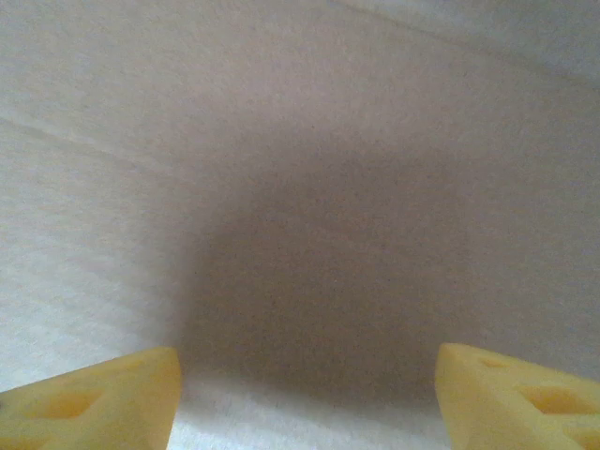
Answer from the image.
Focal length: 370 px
depth of pixel [378, 89] (centimeters):
11.6
d(pixel [273, 81], pixel [328, 304]) (centimeters):
7.1
distance from pixel [273, 339] to pixel [340, 394] (centimeters):
2.6
depth of pixel [340, 394] (centimeters):
11.0
viewer distance to pixel [273, 339] (centimeters):
11.1
direct distance pixel [596, 172]–pixel [378, 89] (centimeters):
7.3
pixel [273, 81] range from camera (centimeters):
11.6
